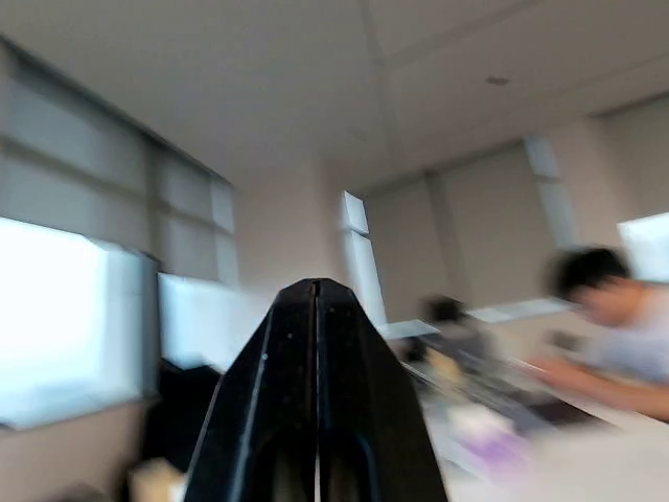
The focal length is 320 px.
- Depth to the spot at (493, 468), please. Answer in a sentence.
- The estimated depth of the spot at (493, 468) from the camera is 65.9cm.
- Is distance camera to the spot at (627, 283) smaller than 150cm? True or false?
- true
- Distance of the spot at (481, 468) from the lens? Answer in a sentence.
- The spot at (481, 468) appears at a camera distance of 66.0cm.
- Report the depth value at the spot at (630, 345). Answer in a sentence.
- The depth of the spot at (630, 345) is 99.8cm.
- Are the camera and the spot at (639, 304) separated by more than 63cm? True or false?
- true
